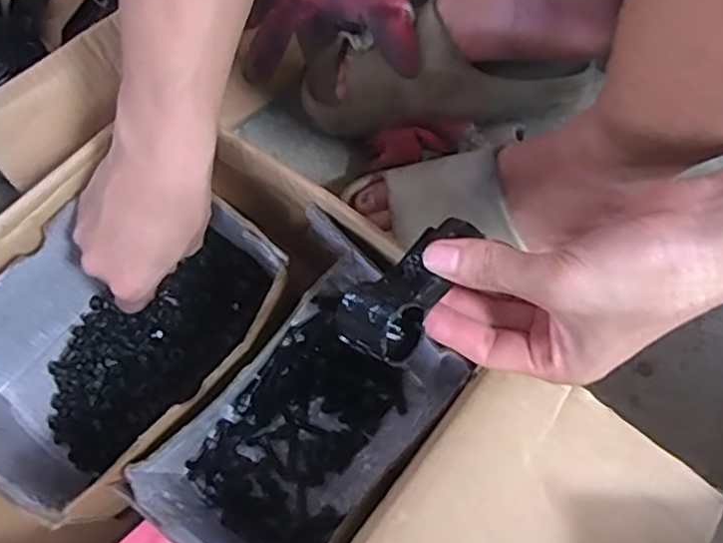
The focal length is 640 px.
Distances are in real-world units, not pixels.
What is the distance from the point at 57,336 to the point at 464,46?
38.9 centimetres

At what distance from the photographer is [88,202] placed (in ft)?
1.308

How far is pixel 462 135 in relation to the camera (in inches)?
20.69

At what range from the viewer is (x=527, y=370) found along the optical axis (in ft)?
1.023

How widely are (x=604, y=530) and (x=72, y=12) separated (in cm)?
63.7

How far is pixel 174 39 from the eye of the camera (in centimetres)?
33.4

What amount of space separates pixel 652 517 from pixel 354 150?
1.171 ft

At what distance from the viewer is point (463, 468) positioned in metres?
0.328

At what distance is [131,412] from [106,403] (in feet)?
0.070

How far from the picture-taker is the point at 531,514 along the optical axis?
31.9 cm

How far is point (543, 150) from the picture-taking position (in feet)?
1.416

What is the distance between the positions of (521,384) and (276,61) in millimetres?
358

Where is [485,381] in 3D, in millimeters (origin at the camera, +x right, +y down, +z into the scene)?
(66, 58, 343)

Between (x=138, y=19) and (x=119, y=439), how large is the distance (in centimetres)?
27.6

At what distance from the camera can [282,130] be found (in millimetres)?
588

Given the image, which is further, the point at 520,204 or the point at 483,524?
the point at 520,204

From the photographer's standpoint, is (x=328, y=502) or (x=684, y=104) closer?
(x=684, y=104)

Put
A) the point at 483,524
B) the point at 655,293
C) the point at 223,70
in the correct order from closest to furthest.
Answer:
the point at 655,293 → the point at 483,524 → the point at 223,70

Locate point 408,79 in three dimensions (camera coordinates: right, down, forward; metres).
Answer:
(0.038, -0.155, 0.510)

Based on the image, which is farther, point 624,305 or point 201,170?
point 201,170

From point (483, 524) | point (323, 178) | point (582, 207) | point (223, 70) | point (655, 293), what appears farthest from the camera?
point (323, 178)

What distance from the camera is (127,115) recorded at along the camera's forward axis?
1.189ft

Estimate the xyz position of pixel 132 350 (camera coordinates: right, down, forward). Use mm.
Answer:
(-170, 58, 478)
